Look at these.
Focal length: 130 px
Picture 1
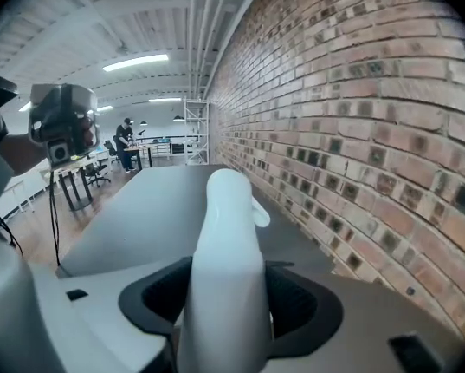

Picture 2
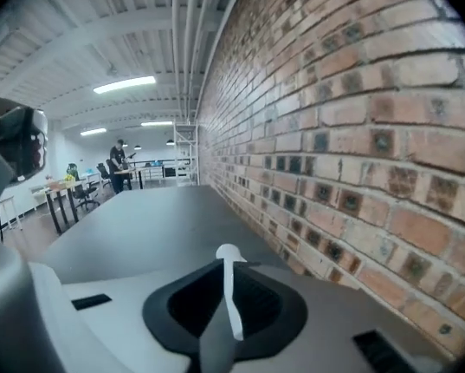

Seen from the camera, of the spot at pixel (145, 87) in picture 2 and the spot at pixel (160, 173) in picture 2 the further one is the spot at pixel (160, 173) in picture 2.
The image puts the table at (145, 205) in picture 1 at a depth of 52 centimeters.
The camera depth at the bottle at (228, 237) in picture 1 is 9 centimeters.
